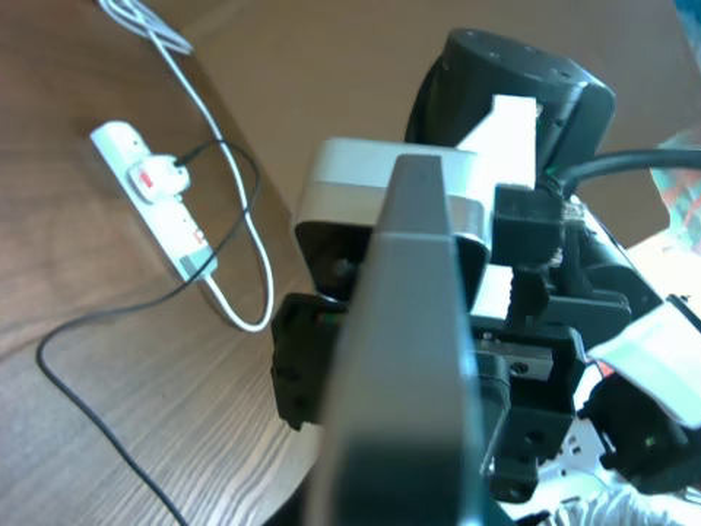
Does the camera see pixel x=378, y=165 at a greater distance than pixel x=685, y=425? No
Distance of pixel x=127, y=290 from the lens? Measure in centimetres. 50.6 centimetres
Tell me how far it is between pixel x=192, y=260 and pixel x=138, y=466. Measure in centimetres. 25.2 centimetres
